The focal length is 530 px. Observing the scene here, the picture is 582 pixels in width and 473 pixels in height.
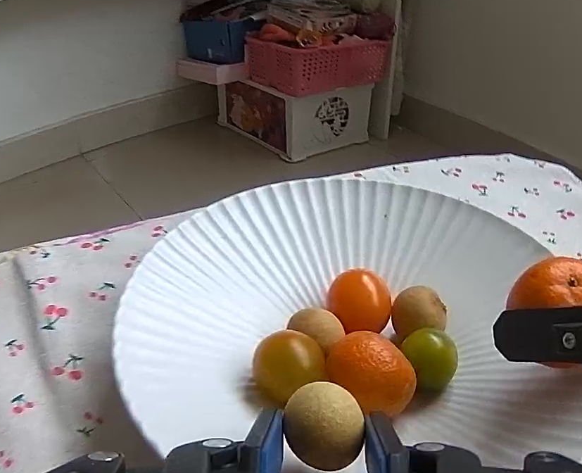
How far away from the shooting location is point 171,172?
44.72 inches

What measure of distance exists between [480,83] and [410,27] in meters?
0.230

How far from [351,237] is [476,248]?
0.067m

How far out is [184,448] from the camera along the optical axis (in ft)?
0.325

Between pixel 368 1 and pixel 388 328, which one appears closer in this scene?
pixel 388 328

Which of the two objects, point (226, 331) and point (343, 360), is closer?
point (343, 360)

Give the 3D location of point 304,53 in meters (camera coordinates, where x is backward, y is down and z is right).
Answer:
(-1.013, -0.369, 0.023)

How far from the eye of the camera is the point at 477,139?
46.04 inches

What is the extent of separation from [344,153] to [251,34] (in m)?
0.350

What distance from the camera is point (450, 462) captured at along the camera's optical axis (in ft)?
0.298

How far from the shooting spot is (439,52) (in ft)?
3.820

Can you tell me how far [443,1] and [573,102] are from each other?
382 mm

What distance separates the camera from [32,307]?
0.257 metres

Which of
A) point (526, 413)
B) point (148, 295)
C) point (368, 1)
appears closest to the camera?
point (526, 413)

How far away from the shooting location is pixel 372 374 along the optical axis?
18.7 centimetres

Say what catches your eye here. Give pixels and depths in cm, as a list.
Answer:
- small mandarin (371,371): 18.7 cm
- small tan round fruit (323,435): 13.7 cm
- orange tomato (358,300): 23.3 cm
- white ribbed plate (283,236): 27.7 cm

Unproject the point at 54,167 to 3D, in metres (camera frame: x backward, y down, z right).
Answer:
(-1.169, -0.179, -0.568)

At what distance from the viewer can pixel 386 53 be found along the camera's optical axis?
114.6cm
